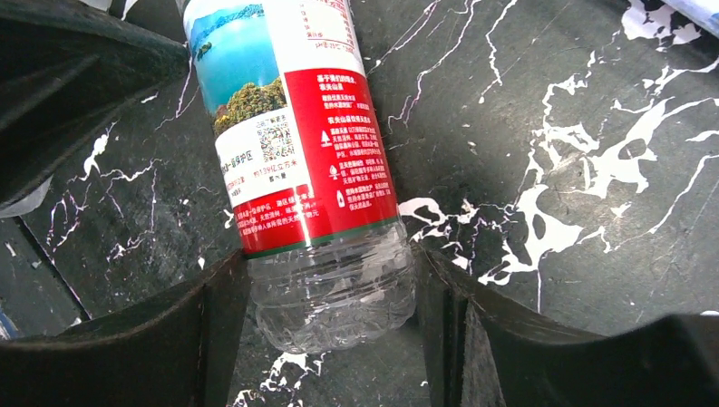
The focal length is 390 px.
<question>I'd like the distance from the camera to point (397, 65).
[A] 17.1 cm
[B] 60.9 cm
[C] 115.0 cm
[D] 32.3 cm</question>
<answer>A</answer>
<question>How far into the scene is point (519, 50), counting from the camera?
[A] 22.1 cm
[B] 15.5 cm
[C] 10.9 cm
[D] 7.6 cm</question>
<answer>B</answer>
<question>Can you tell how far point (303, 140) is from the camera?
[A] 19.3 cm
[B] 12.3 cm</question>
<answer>B</answer>
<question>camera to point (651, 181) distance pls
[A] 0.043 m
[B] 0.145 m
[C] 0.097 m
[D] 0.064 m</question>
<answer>B</answer>
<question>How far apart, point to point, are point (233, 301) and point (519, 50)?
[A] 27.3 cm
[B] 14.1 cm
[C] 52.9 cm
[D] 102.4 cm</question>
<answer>B</answer>
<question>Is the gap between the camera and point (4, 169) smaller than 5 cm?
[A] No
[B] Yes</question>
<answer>A</answer>
